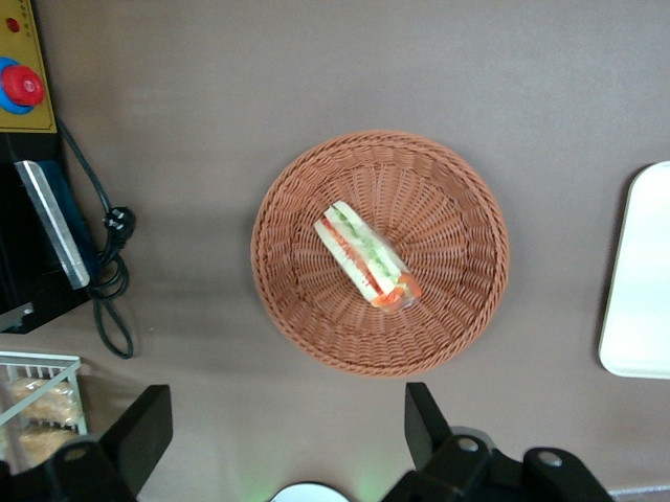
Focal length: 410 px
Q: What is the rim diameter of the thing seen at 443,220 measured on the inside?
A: 10.7 inches
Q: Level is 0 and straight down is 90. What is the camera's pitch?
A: 72°
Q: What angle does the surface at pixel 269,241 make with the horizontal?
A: 62°
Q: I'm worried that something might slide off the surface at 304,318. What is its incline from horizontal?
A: 60°
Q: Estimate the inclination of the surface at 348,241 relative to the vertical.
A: 37°
